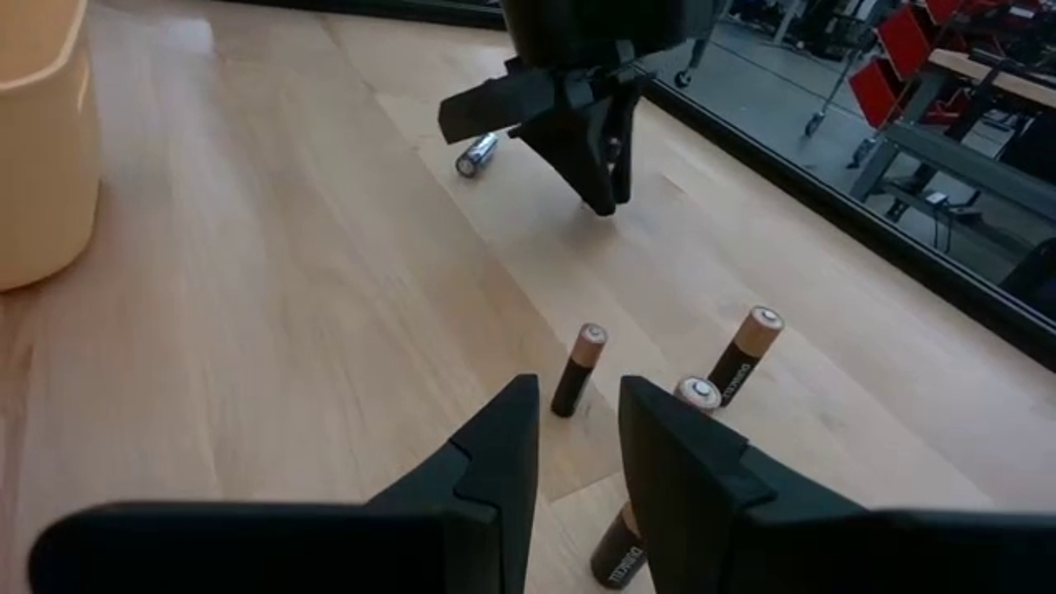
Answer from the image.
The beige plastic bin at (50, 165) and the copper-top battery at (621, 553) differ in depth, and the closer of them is the copper-top battery.
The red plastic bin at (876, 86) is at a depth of 2.917 meters.
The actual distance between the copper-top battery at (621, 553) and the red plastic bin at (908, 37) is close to 3.452 meters.
